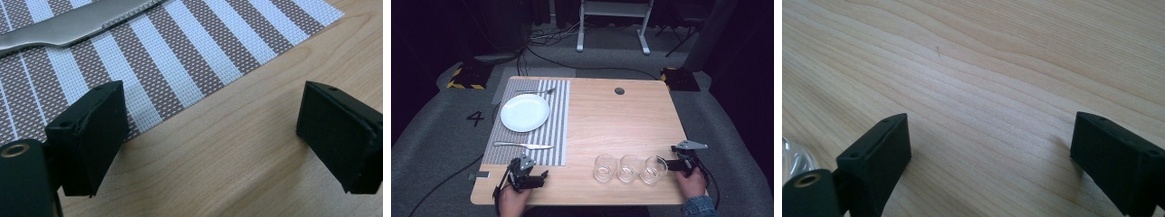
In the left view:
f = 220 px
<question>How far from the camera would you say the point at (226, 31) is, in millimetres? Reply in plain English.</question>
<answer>From the viewpoint of this photo, the point at (226, 31) is 122 mm away.</answer>
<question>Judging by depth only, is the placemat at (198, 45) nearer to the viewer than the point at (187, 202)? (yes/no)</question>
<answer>No</answer>
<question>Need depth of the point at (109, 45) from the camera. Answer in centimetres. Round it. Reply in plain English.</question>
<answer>The point at (109, 45) lies at roughly 12 cm from the camera.</answer>
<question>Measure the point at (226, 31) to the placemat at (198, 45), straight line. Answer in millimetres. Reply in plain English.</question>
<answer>Taking depth into account, the point at (226, 31) and the placemat at (198, 45) are 18 mm apart.</answer>
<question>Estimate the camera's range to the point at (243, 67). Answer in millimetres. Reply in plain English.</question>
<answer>From where the picture was taken, the point at (243, 67) is about 113 mm away.</answer>
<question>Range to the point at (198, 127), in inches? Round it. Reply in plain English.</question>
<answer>The range from the camera to the point at (198, 127) is 4 in.</answer>
